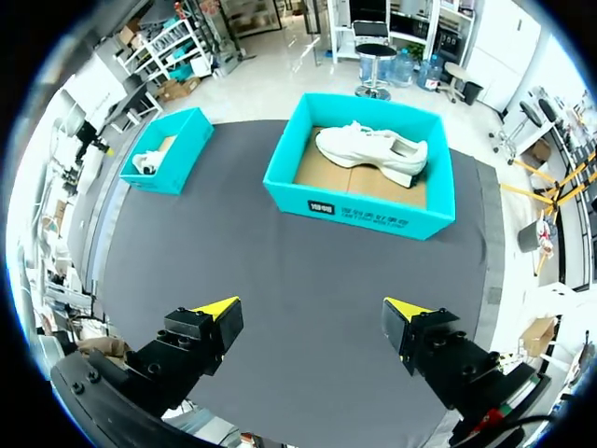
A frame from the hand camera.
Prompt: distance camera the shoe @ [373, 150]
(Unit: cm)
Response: 41.3 cm

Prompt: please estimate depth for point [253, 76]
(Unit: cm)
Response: 205.9 cm

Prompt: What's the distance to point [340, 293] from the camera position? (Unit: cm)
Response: 41.5 cm

